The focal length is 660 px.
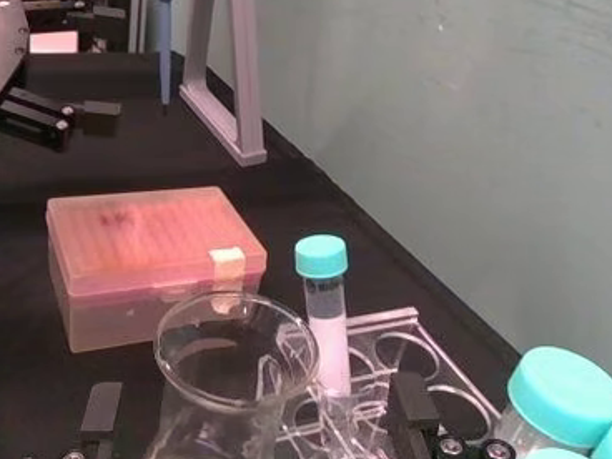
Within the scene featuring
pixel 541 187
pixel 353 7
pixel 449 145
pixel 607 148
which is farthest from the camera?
pixel 353 7

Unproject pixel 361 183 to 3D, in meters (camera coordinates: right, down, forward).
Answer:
(0.083, -0.071, 1.016)

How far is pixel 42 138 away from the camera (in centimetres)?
31.5

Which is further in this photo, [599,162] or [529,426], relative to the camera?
[599,162]

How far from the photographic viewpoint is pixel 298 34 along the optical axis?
1.094 meters

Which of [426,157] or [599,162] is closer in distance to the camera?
[599,162]

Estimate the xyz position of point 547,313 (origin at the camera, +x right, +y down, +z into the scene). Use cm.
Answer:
(26.6, 9.1, 77.0)

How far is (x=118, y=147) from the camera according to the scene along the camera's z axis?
1.894 feet

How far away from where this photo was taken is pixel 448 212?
0.870m

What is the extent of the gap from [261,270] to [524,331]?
49.8 cm

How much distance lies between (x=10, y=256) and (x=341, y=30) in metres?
0.704

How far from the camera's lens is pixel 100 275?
34.7 centimetres

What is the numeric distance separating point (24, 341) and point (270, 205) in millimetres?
241

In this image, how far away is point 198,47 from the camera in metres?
0.662

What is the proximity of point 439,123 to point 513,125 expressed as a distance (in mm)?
113

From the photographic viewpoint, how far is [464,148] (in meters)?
0.826

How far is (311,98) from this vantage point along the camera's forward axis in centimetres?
109.3

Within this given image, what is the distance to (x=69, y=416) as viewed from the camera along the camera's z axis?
0.327 m

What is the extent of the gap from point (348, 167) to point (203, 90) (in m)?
0.397

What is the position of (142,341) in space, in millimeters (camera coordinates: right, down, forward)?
(-96, 66, 383)

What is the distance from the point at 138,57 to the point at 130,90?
0.348ft

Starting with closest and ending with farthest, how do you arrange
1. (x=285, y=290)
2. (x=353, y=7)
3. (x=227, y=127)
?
1. (x=285, y=290)
2. (x=227, y=127)
3. (x=353, y=7)

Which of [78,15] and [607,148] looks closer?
[78,15]
